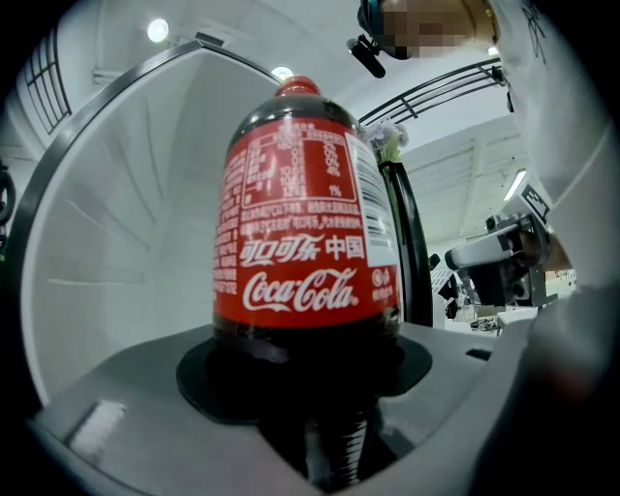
Input: What distance separates the surface at (248,211) from the camera?
(A) 177 millimetres
(B) 374 millimetres
(C) 40 millimetres
(D) 84 millimetres
Output: D
Input: Estimate how far from the lens the bottle at (304,232) is.
(A) 157 millimetres
(B) 36 millimetres
(C) 17 millimetres
(D) 75 millimetres
Output: D
Input: Compared with the surface at (206,146), is the surface at (412,171) closer to the camera?
(A) Yes
(B) No
Output: B
Input: Do you think the surface at (199,170) or the surface at (311,212) is closer to the camera?
(A) the surface at (199,170)
(B) the surface at (311,212)
Output: B
Input: Any idea how far the bottle at (304,232) is from the surface at (304,154)?
(A) 26 millimetres
(B) 37 millimetres
(C) 52 millimetres
(D) 18 millimetres
Output: C
Input: Quick one: depth of the surface at (227,195)?
(A) 50 millimetres
(B) 97 millimetres
(C) 26 millimetres
Output: B
Input: The surface at (248,211) to the surface at (227,195), how far?
(A) 32 millimetres
(B) 15 millimetres
Output: A
Input: depth from camera for the surface at (304,154)
(A) 51 millimetres
(B) 83 millimetres
Output: B
